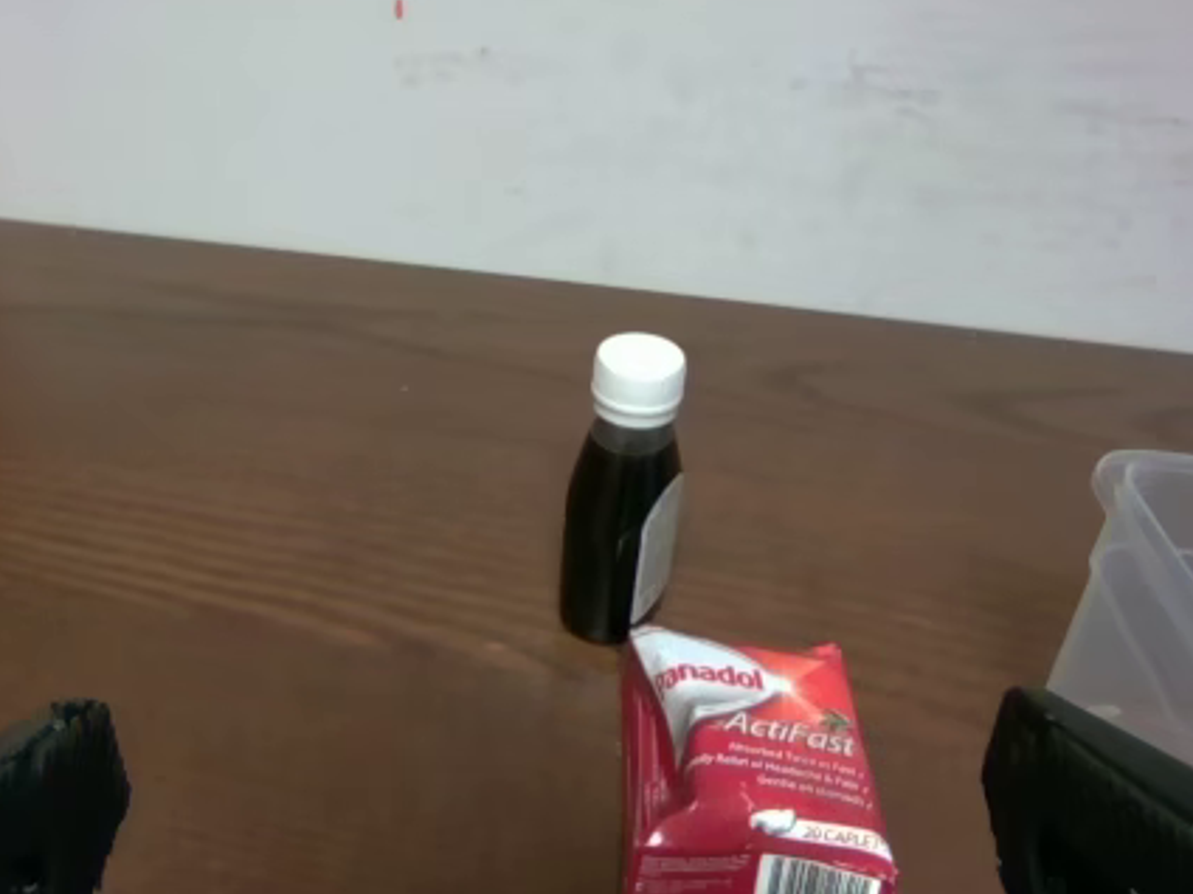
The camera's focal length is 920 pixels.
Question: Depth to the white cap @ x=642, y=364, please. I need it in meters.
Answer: 0.29m

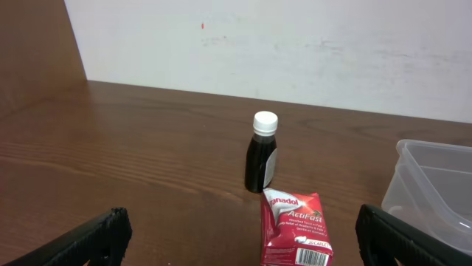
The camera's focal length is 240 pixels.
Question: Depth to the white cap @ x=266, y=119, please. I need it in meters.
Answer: 0.29m

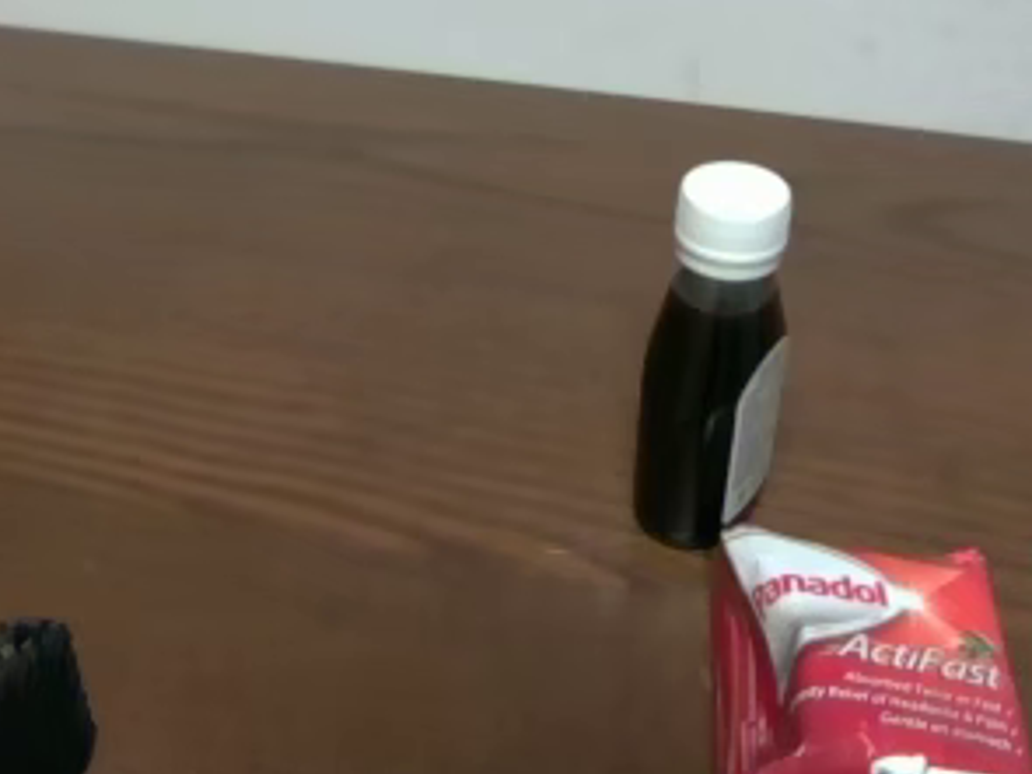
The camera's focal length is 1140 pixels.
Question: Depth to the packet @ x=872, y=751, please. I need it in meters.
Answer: 0.24m

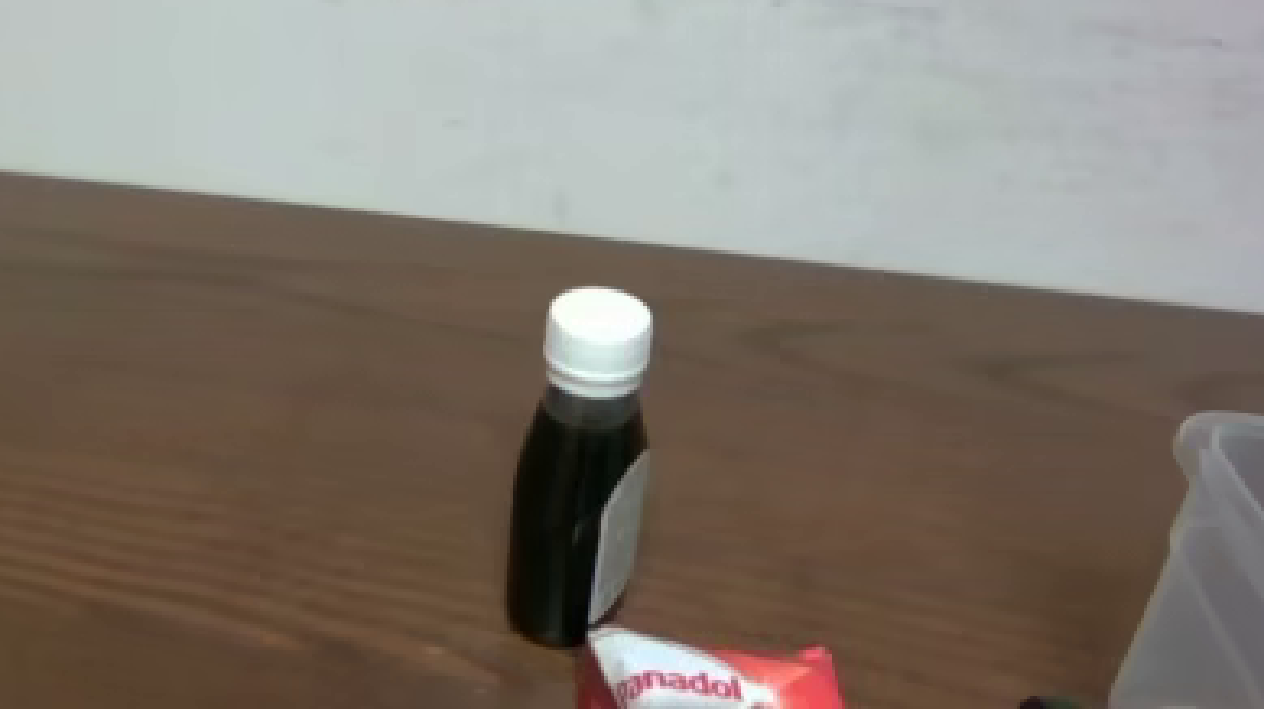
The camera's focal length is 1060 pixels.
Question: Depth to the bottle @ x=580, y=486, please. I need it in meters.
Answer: 0.31m

